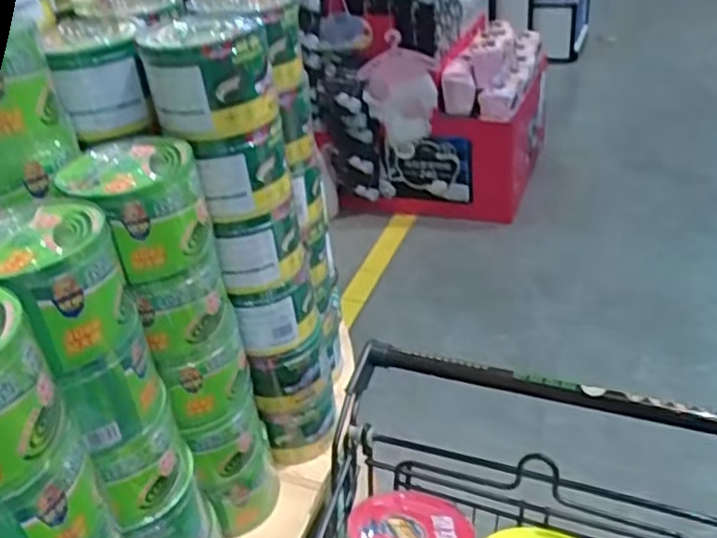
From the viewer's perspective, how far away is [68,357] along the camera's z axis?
22.78 inches

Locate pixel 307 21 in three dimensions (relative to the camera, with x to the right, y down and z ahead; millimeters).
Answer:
(-184, -893, 2491)

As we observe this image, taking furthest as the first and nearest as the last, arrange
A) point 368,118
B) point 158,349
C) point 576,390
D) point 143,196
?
point 368,118 → point 576,390 → point 158,349 → point 143,196

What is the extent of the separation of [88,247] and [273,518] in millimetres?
548

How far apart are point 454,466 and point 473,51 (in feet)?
7.23

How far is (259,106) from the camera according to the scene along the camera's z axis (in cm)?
72.8

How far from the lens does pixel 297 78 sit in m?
0.87

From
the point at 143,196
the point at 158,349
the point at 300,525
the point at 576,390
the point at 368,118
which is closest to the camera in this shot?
the point at 143,196

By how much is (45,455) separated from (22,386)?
68 mm

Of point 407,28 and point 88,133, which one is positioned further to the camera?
point 407,28

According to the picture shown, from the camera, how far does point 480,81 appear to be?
8.883 ft

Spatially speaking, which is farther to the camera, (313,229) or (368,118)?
(368,118)

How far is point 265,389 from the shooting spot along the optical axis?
95.8 centimetres

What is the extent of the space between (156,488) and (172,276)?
0.22 metres

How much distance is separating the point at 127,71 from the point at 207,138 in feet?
0.37

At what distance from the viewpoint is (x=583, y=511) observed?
2.489ft

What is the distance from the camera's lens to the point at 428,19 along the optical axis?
2392 mm

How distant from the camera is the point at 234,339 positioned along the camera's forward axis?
0.84 metres

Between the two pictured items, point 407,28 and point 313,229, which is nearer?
point 313,229

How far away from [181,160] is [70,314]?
0.640ft

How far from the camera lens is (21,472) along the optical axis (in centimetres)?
49.3

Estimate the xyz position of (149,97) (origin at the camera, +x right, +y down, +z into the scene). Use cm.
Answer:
(-22.7, -18.6, 75.1)

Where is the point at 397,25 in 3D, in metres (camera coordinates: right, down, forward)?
(0.139, -0.866, 2.454)
